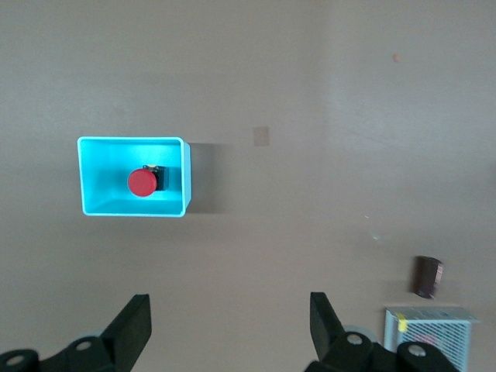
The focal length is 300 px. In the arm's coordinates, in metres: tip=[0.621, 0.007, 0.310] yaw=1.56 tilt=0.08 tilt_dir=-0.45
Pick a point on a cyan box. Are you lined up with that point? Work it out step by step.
Cyan box: at (109, 159)
Spot straight below the gripper: (250, 196)
Gap right in the image ≈ -0.221 m
Gap up in the image ≈ 0.063 m
Image right, in the arm's axes = (cos(yaw), sin(yaw)) = (cos(1.56), sin(1.56)) = (0.011, 1.000)
Image up, in the arm's axes = (-sin(yaw), cos(yaw)) = (-1.000, 0.011)
Move = gap right × image right + gap up × image up = -0.221 × (0.011, 1.000) + 0.063 × (-1.000, 0.011) = (-0.065, -0.220) m
New position = tip + move = (0.621, 0.007) + (-0.065, -0.220) = (0.556, -0.213) m
Length of the move = √((-0.065)² + (-0.220)²) = 0.229 m
Lined up (within 0.02 m)? 0.229 ≥ 0.02, so no
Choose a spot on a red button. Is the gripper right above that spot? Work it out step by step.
Red button: at (142, 181)
Spot straight below the gripper: (250, 196)
Gap right in the image ≈ -0.141 m
Gap up in the image ≈ 0.036 m
Image right, in the arm's axes = (cos(yaw), sin(yaw)) = (cos(1.56), sin(1.56)) = (0.011, 1.000)
Image up, in the arm's axes = (-sin(yaw), cos(yaw)) = (-1.000, 0.011)
Move = gap right × image right + gap up × image up = -0.141 × (0.011, 1.000) + 0.036 × (-1.000, 0.011) = (-0.038, -0.141) m
New position = tip + move = (0.621, 0.007) + (-0.038, -0.141) = (0.583, -0.134) m
Length of the move = √((-0.038)² + (-0.141)²) = 0.146 m
Lined up (within 0.02 m)? 0.146 ≥ 0.02, so no
